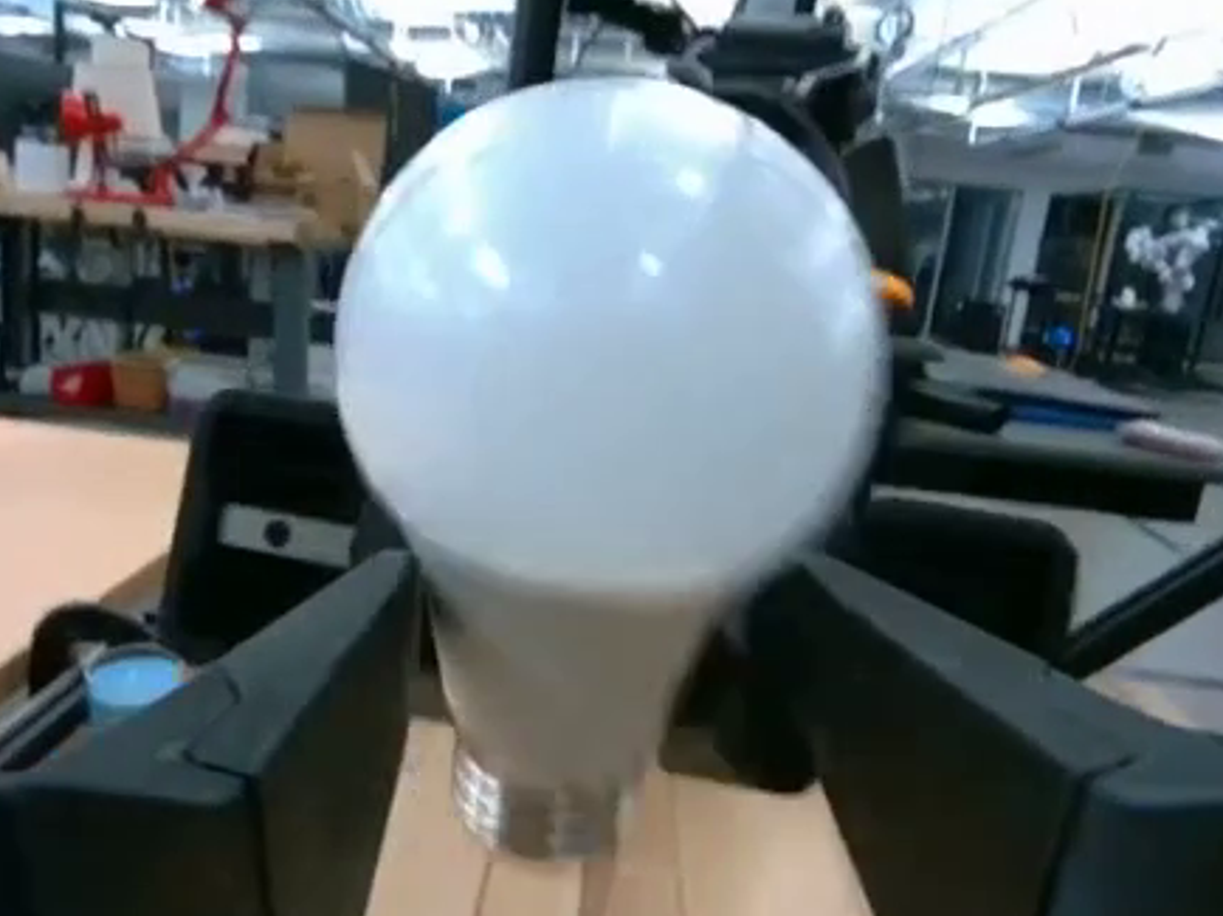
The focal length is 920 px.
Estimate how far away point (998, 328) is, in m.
4.818
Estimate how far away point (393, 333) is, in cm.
8.5
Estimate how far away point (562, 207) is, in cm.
8.2
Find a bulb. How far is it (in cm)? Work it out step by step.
Position in the image: (593, 364)
Edges: (397, 520), (888, 372)
Size in the image = √((888 - 397)² + (520 - 372)²) = 513 px
Physical size ≈ 4.8 cm
Depth = focal length × physical size / size in the image = 920 × 4.8 / 513 = 8.6 cm
